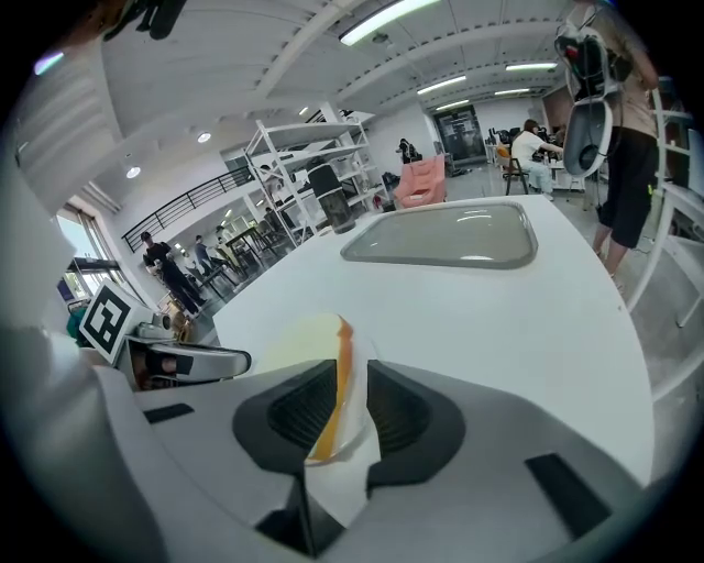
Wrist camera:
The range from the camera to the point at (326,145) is 499.5 cm.
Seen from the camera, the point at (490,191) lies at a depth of 233.8 cm.
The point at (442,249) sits 24.4 cm from the camera.
